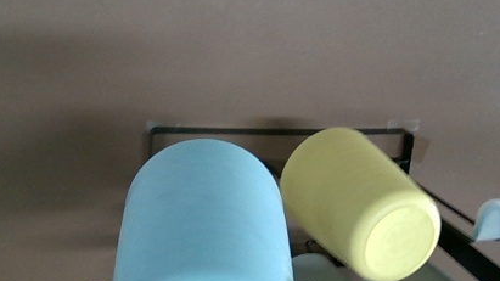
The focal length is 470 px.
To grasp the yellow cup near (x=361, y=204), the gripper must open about 72 millimetres.
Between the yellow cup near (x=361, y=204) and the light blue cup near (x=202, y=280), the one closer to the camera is the light blue cup.
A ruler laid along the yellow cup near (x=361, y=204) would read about 109 millimetres.
